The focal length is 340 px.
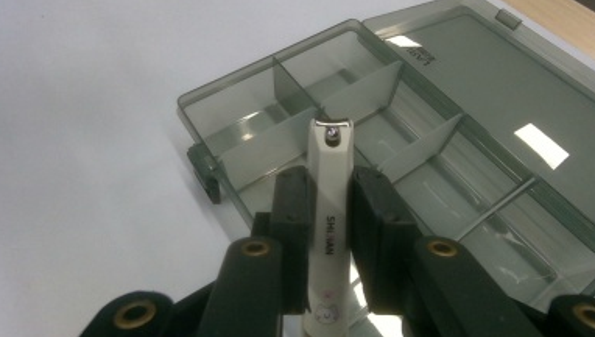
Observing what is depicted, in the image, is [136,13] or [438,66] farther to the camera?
[136,13]

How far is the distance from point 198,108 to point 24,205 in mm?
119

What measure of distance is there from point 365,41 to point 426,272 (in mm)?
200

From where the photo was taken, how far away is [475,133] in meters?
0.187

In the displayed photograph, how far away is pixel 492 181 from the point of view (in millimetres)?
207

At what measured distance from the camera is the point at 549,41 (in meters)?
0.259

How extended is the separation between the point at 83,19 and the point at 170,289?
0.807 feet

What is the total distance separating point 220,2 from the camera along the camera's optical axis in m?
0.300

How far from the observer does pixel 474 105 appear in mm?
242

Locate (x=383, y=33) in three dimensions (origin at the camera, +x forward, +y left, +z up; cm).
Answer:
(26.9, -6.9, 10.7)

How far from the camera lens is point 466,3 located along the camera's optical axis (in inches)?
11.47

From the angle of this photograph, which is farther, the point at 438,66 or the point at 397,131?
the point at 438,66

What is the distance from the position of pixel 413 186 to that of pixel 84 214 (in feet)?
0.646

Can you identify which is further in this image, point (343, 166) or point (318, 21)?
point (318, 21)

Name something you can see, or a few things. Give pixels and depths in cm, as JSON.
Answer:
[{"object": "nail clipper", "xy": [327, 225], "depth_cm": 8.8}]

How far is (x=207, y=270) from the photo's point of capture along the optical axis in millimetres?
181

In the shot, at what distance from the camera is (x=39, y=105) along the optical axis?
0.779ft

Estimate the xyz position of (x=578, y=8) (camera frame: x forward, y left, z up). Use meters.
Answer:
(0.338, -0.280, 0.159)
